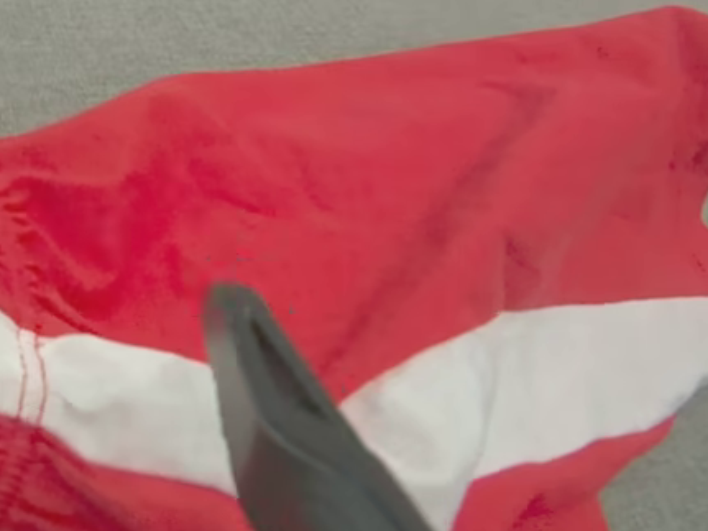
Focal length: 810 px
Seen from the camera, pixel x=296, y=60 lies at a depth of 297 millimeters.
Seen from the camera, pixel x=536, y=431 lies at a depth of 209 millimeters.
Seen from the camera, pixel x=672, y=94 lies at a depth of 274 millimeters.
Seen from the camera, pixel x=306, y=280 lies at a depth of 188 millimeters.
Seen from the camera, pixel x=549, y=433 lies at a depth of 211 millimeters.
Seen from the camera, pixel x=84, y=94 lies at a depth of 236 millimeters.
